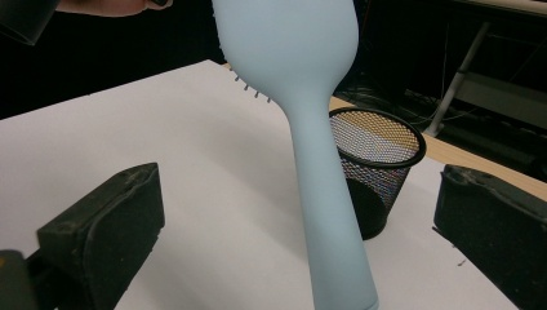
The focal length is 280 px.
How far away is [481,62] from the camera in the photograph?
1421 mm

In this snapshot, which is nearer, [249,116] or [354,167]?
[354,167]

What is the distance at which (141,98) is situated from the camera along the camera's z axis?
1.474ft

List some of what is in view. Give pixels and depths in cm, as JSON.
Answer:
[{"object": "handle", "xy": [332, 213], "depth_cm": 12.8}]

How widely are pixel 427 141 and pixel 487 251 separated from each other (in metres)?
0.424

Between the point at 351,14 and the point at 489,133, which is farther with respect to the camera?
the point at 489,133

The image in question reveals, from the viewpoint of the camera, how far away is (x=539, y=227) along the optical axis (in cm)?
6.0

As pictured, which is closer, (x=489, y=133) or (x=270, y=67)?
(x=270, y=67)

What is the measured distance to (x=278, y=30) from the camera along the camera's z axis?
0.435ft

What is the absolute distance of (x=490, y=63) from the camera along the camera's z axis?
140.6 cm

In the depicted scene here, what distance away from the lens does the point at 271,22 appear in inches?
5.19

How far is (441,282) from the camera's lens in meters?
0.241

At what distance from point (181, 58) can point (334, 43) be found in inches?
37.43

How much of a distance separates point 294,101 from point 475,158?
0.410 m

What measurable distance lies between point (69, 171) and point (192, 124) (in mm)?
158

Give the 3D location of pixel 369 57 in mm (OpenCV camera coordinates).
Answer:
(590, -592, 1705)

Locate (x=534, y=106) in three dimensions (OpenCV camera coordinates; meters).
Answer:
(1.178, -0.216, 1.253)

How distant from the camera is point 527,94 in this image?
126.0cm
